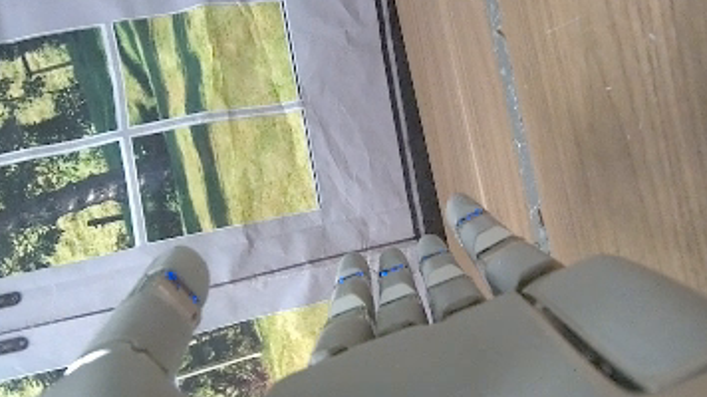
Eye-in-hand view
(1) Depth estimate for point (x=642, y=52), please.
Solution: ~16.7 centimeters
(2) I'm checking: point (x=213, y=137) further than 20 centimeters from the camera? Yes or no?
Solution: Yes
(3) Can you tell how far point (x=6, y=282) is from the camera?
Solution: ~50.2 centimeters
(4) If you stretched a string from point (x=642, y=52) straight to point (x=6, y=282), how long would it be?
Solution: ~60.4 centimeters
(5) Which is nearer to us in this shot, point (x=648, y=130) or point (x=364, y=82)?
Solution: Point (x=648, y=130)
